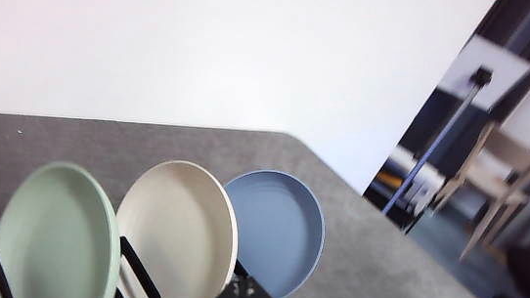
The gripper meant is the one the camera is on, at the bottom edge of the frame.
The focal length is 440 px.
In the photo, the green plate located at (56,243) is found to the left of the gripper.
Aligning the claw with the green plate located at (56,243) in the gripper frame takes 7.7 inches to the left and 5.1 inches down.
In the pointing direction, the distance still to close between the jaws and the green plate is 12.0 inches.
